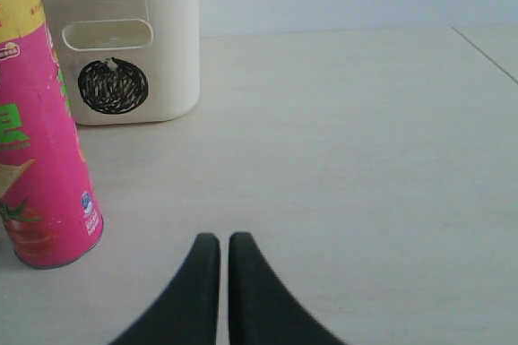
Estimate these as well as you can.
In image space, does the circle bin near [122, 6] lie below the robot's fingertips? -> nope
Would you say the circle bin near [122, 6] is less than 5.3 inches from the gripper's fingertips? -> nope
